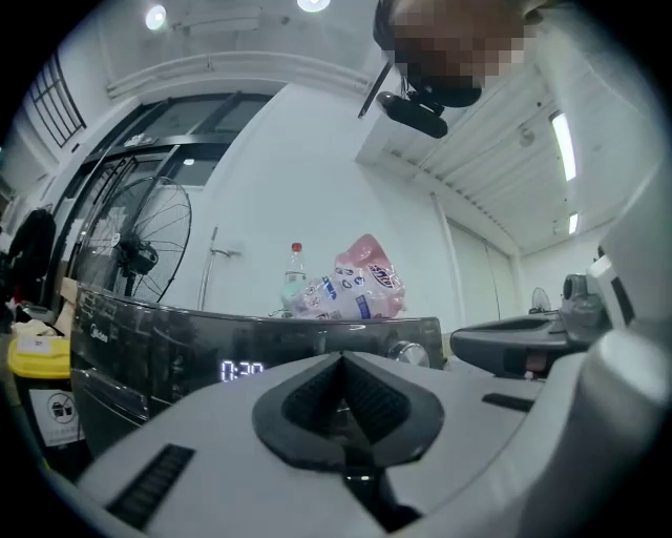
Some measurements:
Which one's nearer, pixel <438, 174> or pixel <465, 340>? Answer: pixel <465, 340>
Which is nearer to us in this shot, pixel <366, 236> or pixel <379, 157>? Answer: pixel <366, 236>
Based on this photo, what's the distance between pixel <366, 236> and pixel <420, 195>, in metres? Answer: 1.747
Pixel <465, 340> and pixel <379, 157>: distance, in metres? Answer: 1.879
what depth is pixel <275, 344> at
Give it in metres. Answer: 0.132
Tell me how far it is between pixel <438, 174> and pixel <425, 345>. Give it in metres. Answer: 2.287
